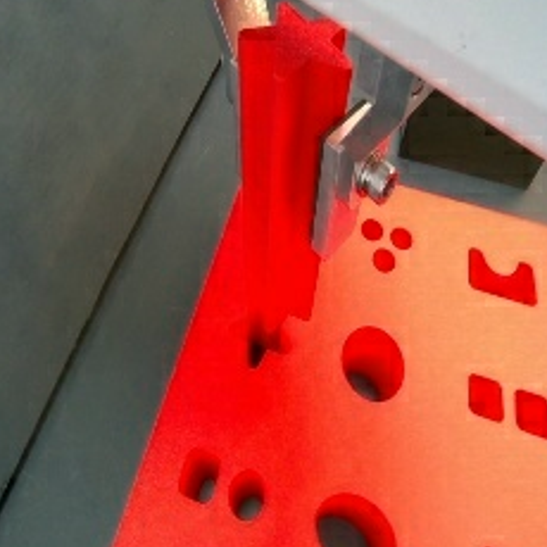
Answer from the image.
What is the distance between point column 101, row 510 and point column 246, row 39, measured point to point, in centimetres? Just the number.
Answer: 21.8
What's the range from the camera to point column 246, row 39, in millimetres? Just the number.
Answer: 112
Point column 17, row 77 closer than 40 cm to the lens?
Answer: yep
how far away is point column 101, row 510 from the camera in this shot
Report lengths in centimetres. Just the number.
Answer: 22.3
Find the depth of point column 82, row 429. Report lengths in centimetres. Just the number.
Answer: 24.4
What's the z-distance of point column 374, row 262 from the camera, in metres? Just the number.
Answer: 0.251
